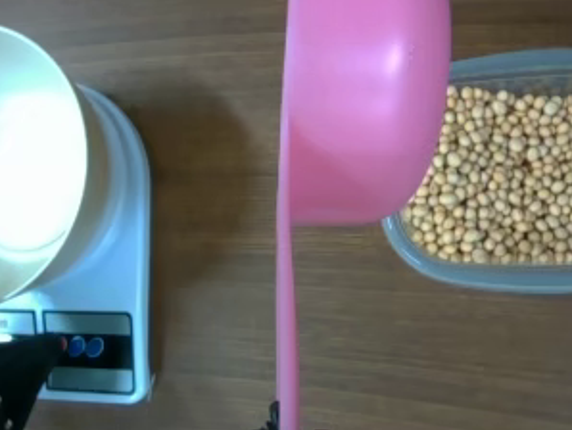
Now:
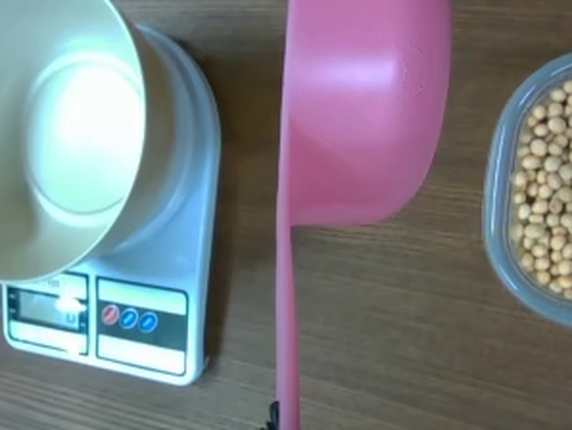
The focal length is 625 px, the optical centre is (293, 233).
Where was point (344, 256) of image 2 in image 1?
[269, 265]
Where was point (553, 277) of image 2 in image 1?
[440, 246]
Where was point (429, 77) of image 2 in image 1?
moved
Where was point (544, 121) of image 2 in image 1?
hidden
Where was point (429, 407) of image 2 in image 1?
[356, 389]
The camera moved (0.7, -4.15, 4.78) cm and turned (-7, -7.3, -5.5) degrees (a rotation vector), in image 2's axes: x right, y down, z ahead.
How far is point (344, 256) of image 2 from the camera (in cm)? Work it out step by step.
In image 1: (269, 265)
Lens distortion: small
Corrected for the turn = (269, 265) rotated by (7, 7.3, 5.5) degrees = (349, 190)
Disparity in y = 190 - 256 = -66 px
Pixels from centre = 190 - 233 = -43 px
Depth = (focal length · move down - pixels from centre · move ahead) / disparity = (625 · (-4.15) - (-43) · 4.78) / (-66) = (-2593.75 - (-205.54)) / (-66) = -2388.21 / (-66) = 36.2 cm
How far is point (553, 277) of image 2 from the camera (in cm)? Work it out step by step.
In image 1: (440, 246)
Lens distortion: small
Corrected for the turn = (440, 246) rotated by (7, 7.3, 5.5) degrees = (530, 187)
Disparity in y = 187 - 277 = -90 px
Pixels from centre = 187 - 233 = -46 px
Depth = (focal length · move down - pixels from centre · move ahead) / disparity = (625 · (-4.15) - (-46) · 4.78) / (-90) = (-2593.75 - (-219.88)) / (-90) = -2373.87 / (-90) = 26.4 cm
